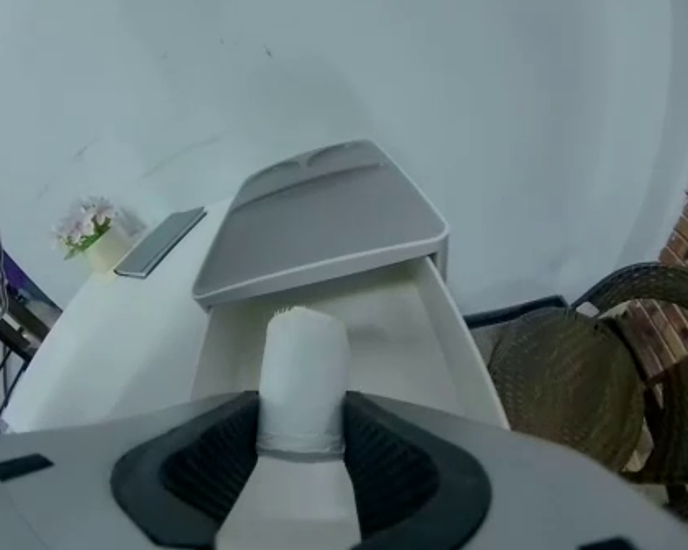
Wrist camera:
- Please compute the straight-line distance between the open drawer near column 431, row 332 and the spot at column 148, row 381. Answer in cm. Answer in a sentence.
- The distance from the open drawer near column 431, row 332 to the spot at column 148, row 381 is 30.0 centimetres.
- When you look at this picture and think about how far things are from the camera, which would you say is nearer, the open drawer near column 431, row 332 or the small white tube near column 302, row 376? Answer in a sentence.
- Between the small white tube near column 302, row 376 and the open drawer near column 431, row 332, the nearer to the camera turns out to be the small white tube.
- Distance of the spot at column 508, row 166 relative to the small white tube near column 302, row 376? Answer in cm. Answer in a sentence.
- The direct distance between the small white tube near column 302, row 376 and the spot at column 508, row 166 works out to 68.5 centimetres.
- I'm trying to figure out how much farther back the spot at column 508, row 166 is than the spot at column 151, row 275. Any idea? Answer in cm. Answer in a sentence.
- In this image, the spot at column 508, row 166 is behind the spot at column 151, row 275 by roughly 15.9 centimetres.
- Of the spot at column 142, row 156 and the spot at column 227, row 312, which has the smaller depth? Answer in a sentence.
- For the spot at column 142, row 156 versus the spot at column 227, row 312, closer to the camera is the spot at column 227, row 312.
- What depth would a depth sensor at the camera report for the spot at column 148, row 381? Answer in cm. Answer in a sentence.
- From the lens, the spot at column 148, row 381 is about 21.8 centimetres away.
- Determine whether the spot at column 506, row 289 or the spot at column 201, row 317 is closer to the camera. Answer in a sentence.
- Of the spot at column 201, row 317 and the spot at column 506, row 289, the one nearer the lens is the spot at column 201, row 317.
